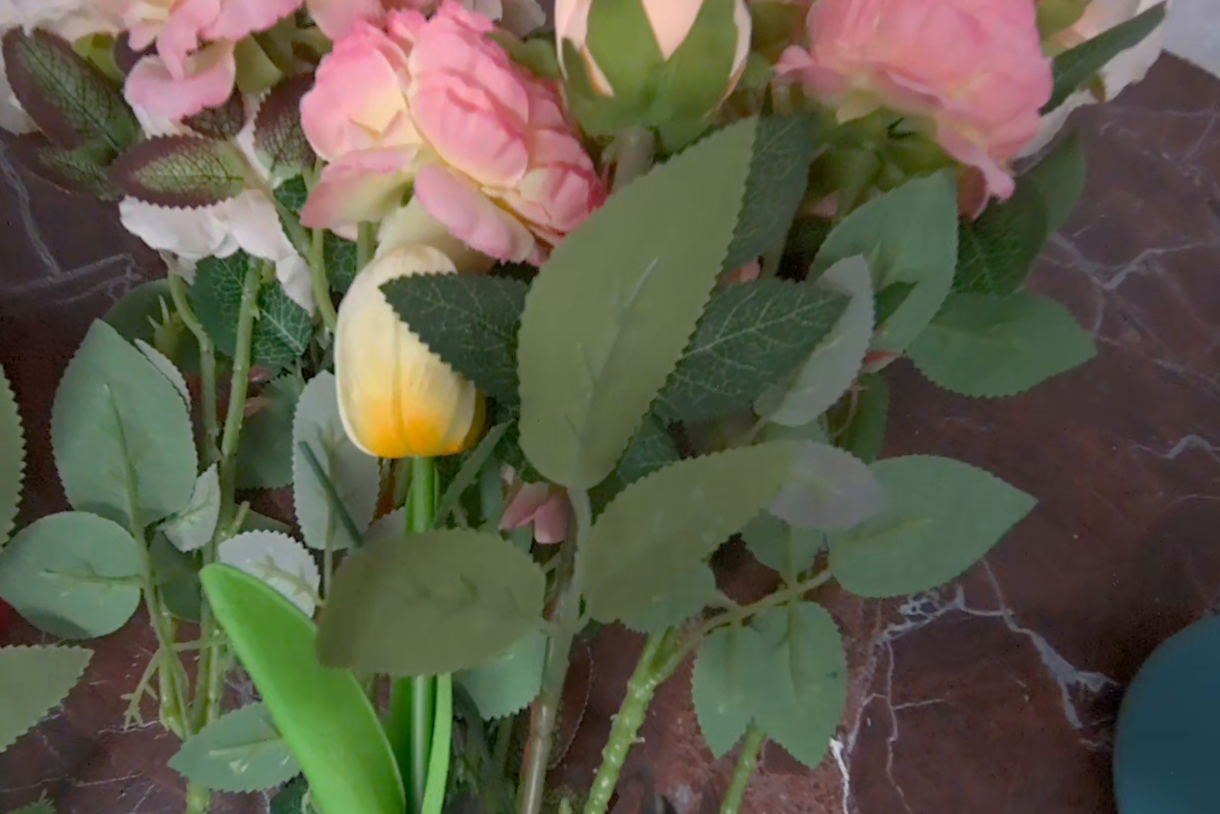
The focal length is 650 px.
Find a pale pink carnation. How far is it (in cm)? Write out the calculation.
Location: (924, 41)
Edges: (820, 0), (1040, 110)
Size in the image = sqrt((1040 - 820)^2 + (110 - 0)^2) = 246 px
Real size: about 5.9 cm
Depth = focal length * real size / size in the image = 650 * 5.9 / 246 = 15.6 cm
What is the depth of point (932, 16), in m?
0.153
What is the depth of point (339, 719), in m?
0.133
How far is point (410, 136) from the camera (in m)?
0.141
